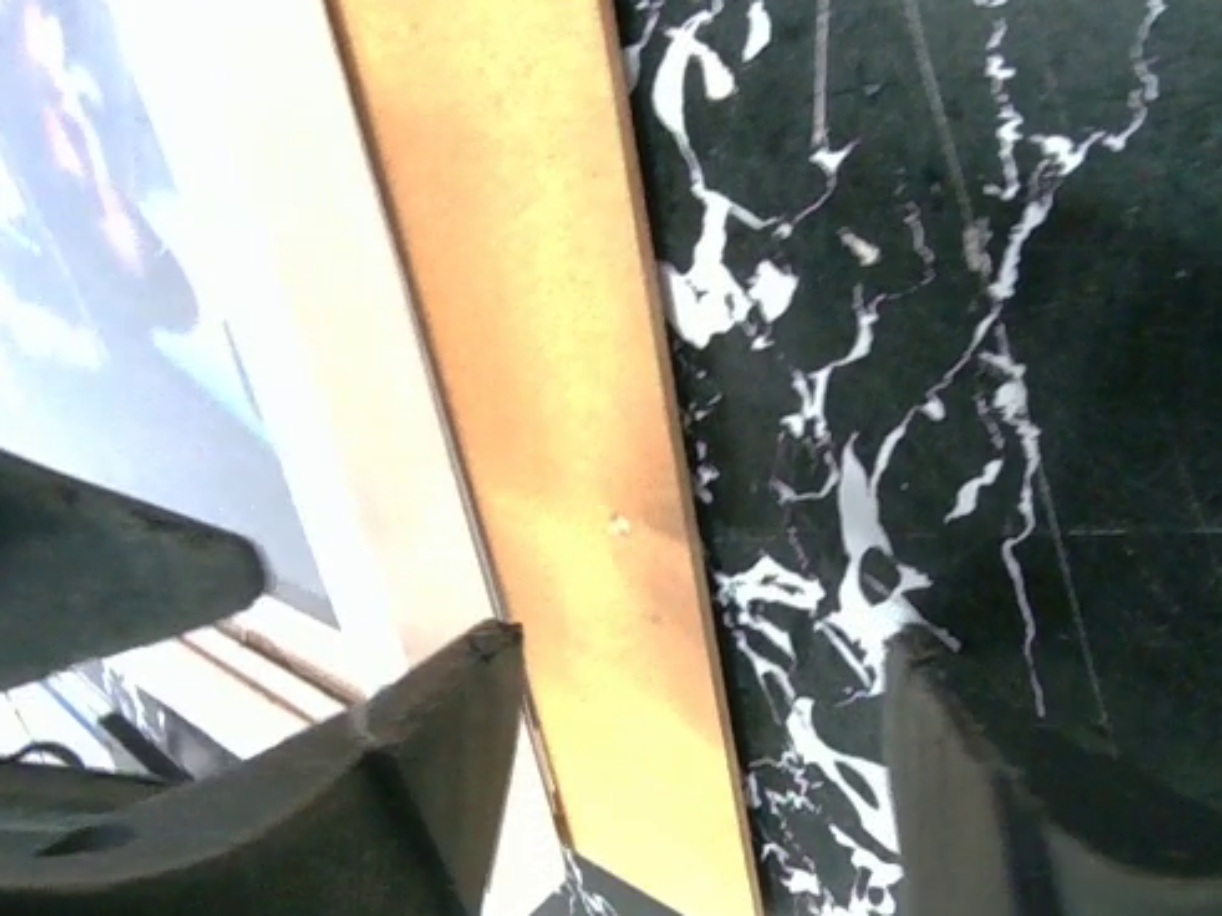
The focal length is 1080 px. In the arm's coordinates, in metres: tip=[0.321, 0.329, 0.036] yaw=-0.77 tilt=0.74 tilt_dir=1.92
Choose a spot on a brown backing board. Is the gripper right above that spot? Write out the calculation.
Brown backing board: pixel (469, 1)
Going straight down, the gripper lands at: (782, 577)
Gap right in the picture ~ -0.048 m
Gap up in the picture ~ 0.076 m
Picture right, in the arm's axes = (cos(yaw), sin(yaw)) = (cos(-0.77), sin(-0.77)) = (0.718, -0.696)
Picture up, in the arm's axes = (-sin(yaw), cos(yaw)) = (0.696, 0.718)
Move = gap right * picture right + gap up * picture up = -0.048 * (0.718, -0.696) + 0.076 * (0.696, 0.718) = (0.018, 0.088) m
New position = tip + move = (0.321, 0.329) + (0.018, 0.088) = (0.339, 0.417) m
Length of the move = sqrt(0.018**2 + 0.088**2) = 0.090 m
Lined up (within 0.02 m)? 0.090 >= 0.02, so no
